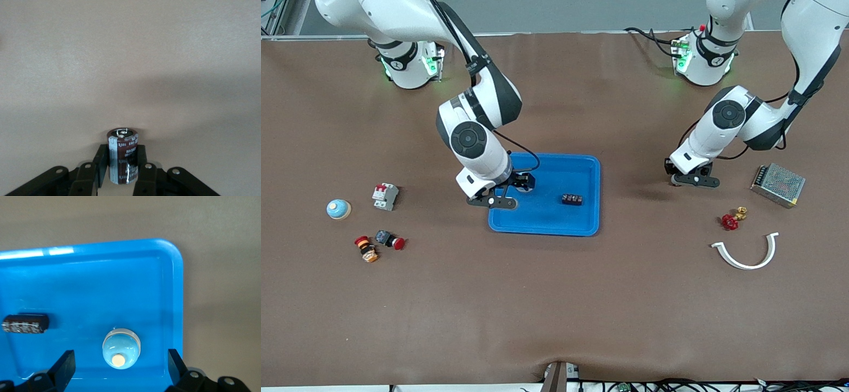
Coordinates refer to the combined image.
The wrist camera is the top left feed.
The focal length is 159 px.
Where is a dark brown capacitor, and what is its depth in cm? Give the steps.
Location: (122, 155)
Edge pixels: (122, 128), (122, 183)
Span in the image = 183 - 128 = 55 px
Actual span ≈ 5.3 cm
Distance = focal length · actual span / span in the image = 159 · 5.3 / 55 = 15.3 cm
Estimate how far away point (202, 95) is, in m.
0.17
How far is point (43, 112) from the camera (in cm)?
16.9
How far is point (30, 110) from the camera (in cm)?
16.8
